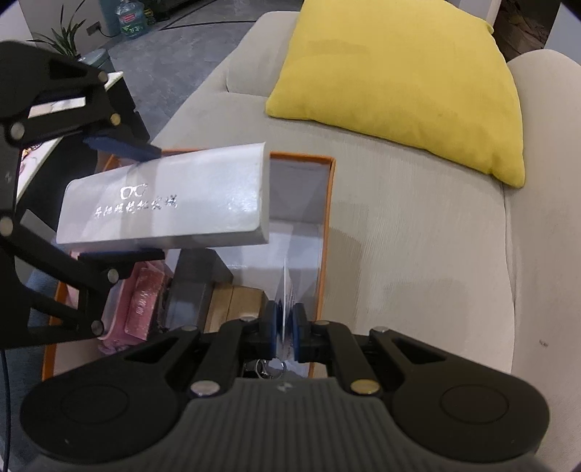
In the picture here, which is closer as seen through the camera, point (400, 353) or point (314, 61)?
point (400, 353)

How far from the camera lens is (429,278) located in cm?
27.8

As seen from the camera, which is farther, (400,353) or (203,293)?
(203,293)

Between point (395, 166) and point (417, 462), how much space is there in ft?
1.21

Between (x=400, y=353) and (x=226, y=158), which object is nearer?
(x=400, y=353)

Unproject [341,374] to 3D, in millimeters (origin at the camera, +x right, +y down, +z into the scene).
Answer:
(13, 31, 61)

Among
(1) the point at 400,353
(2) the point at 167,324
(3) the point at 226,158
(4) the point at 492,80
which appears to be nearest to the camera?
(1) the point at 400,353

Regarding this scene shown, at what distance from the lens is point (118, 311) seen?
17.0 centimetres

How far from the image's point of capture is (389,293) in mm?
273

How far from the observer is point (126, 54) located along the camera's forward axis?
4.984 ft

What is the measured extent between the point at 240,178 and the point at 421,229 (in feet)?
0.83

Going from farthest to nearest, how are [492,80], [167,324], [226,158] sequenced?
[492,80]
[167,324]
[226,158]

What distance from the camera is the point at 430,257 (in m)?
0.29

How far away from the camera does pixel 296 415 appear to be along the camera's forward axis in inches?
1.88

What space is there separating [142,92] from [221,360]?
1703 mm

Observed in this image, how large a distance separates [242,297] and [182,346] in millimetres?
138

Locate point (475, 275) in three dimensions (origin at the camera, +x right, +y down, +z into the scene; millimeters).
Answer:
(230, 33, 277)

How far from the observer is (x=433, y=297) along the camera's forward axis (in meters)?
0.27

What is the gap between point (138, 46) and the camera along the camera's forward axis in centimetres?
157.0

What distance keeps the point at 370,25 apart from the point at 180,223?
0.40 metres

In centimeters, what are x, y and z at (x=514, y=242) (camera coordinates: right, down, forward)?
(32.8, -1.0, 29.6)

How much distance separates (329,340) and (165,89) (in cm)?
159.8

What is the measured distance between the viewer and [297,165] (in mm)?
202
